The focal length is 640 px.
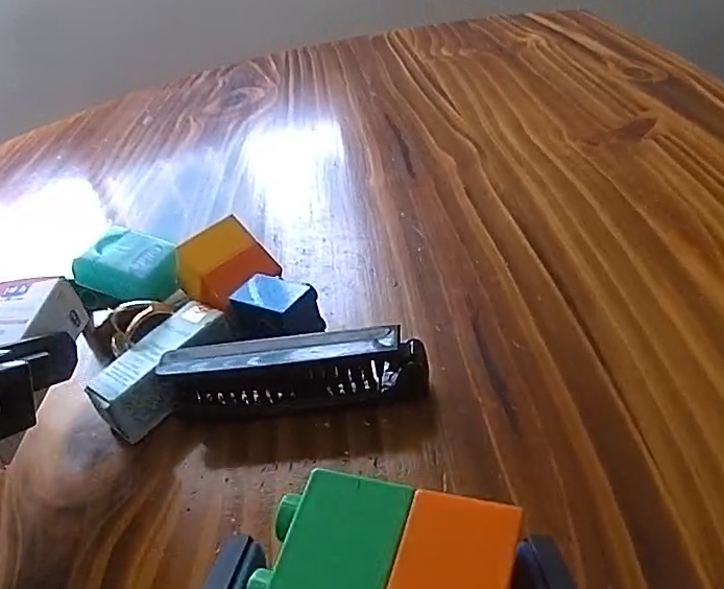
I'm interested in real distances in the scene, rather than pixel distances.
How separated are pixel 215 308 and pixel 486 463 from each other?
13.3 centimetres

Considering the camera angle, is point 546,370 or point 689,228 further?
point 689,228

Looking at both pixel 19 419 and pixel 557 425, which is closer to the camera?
pixel 19 419

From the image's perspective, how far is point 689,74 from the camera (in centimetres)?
50.4

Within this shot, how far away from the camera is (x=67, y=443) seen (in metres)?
0.26

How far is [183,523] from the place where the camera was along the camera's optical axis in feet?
0.69

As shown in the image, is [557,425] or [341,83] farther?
[341,83]

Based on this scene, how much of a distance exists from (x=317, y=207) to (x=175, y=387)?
176mm

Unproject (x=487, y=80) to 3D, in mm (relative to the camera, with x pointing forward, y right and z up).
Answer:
(541, 108, 191)

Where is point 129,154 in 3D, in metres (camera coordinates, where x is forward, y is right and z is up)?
(0.575, -0.219, 0.138)

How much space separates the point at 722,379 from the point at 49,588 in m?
0.26

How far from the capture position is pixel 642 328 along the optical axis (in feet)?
0.81

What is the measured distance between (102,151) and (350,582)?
0.61 meters

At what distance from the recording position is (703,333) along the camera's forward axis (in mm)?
235

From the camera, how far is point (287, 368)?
228 millimetres

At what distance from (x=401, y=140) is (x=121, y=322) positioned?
25.3 cm

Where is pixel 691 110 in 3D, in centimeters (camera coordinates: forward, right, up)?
(43.3, 24.7, 14.9)

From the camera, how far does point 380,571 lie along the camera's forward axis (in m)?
0.09

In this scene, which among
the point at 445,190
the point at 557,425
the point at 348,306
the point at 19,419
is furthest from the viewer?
the point at 445,190

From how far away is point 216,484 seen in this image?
0.22 m

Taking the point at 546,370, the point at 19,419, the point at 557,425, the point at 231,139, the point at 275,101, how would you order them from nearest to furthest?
1. the point at 19,419
2. the point at 557,425
3. the point at 546,370
4. the point at 231,139
5. the point at 275,101

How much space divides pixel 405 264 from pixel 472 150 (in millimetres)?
139

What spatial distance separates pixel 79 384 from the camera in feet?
0.95
